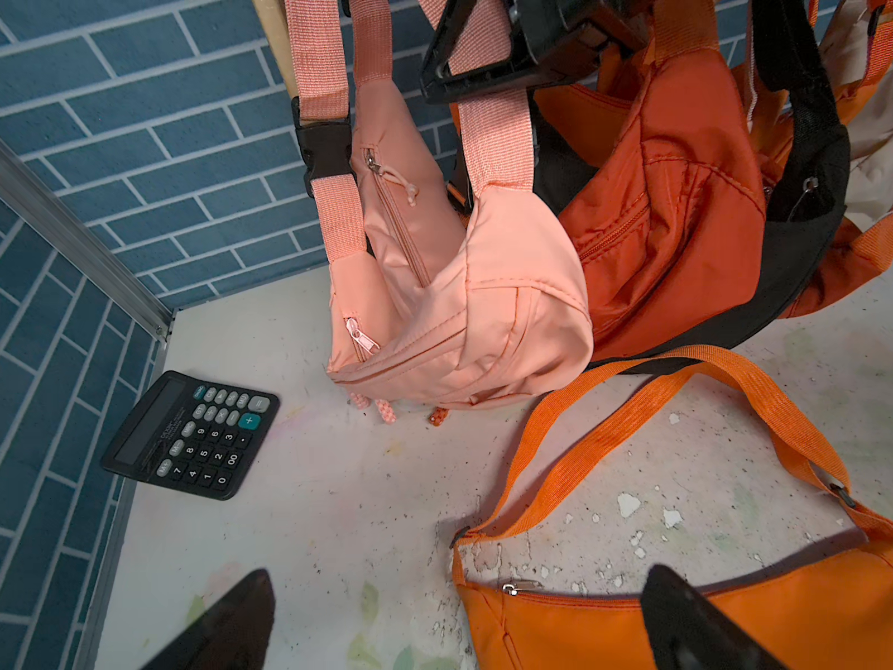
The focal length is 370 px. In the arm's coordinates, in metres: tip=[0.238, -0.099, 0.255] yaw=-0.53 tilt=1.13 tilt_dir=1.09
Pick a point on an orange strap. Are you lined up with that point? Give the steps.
Orange strap: at (802, 448)
Going straight down, the gripper lands at: (489, 636)
Gap right in the image ≈ 0.263 m
Gap up in the image ≈ 0.116 m
Image right, in the arm's axes = (cos(yaw), sin(yaw)) = (cos(-0.53), sin(-0.53)) = (0.863, -0.506)
Image up, in the arm's axes = (-sin(yaw), cos(yaw)) = (0.506, 0.863)
Move = gap right × image right + gap up × image up = 0.263 × (0.863, -0.506) + 0.116 × (0.506, 0.863) = (0.286, -0.033) m
Target = tip + move = (0.238, -0.099) + (0.286, -0.033) = (0.524, -0.132) m
Distance to move = √(0.286² + (-0.033)²) = 0.288 m
Lined up (within 0.02 m)? 0.288 ≥ 0.02, so no
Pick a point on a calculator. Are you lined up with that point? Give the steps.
Calculator: at (188, 438)
Going straight down, the gripper lands at: (489, 636)
Gap right in the image ≈ -0.323 m
Gap up in the image ≈ 0.170 m
Image right, in the arm's axes = (cos(yaw), sin(yaw)) = (cos(-0.53), sin(-0.53)) = (0.863, -0.506)
Image up, in the arm's axes = (-sin(yaw), cos(yaw)) = (0.506, 0.863)
Move = gap right × image right + gap up × image up = -0.323 × (0.863, -0.506) + 0.170 × (0.506, 0.863) = (-0.193, 0.310) m
Target = tip + move = (0.238, -0.099) + (-0.193, 0.310) = (0.045, 0.211) m
Distance to move = √((-0.193)² + 0.310²) = 0.365 m
Lined up (within 0.02 m)? 0.365 ≥ 0.02, so no
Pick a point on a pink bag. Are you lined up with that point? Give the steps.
Pink bag: at (460, 317)
Going straight down, the gripper lands at: (489, 636)
Gap right in the image ≈ -0.004 m
Gap up in the image ≈ 0.122 m
Image right, in the arm's axes = (cos(yaw), sin(yaw)) = (cos(-0.53), sin(-0.53)) = (0.863, -0.506)
Image up, in the arm's axes = (-sin(yaw), cos(yaw)) = (0.506, 0.863)
Move = gap right × image right + gap up × image up = -0.004 × (0.863, -0.506) + 0.122 × (0.506, 0.863) = (0.058, 0.107) m
Target = tip + move = (0.238, -0.099) + (0.058, 0.107) = (0.296, 0.008) m
Distance to move = √(0.058² + 0.107²) = 0.122 m
Lined up (within 0.02 m)? 0.122 ≥ 0.02, so no
